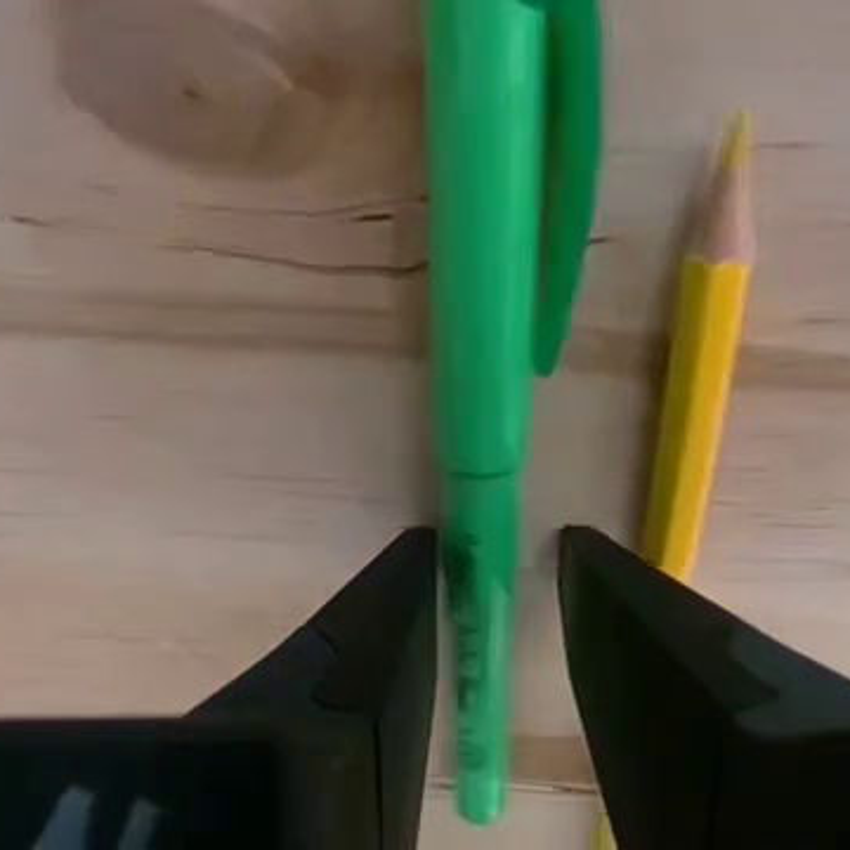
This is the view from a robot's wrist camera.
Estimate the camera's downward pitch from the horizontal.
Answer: approx. 59 deg
